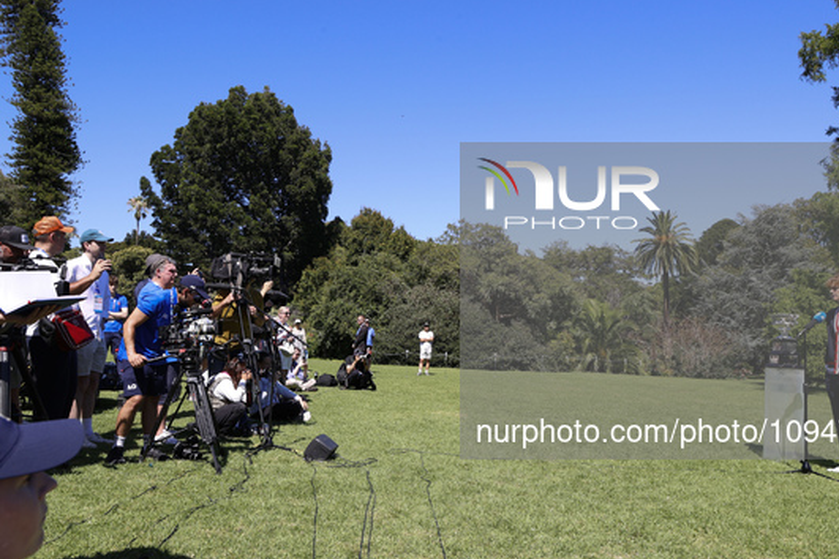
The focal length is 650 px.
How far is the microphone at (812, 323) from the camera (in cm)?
713.7
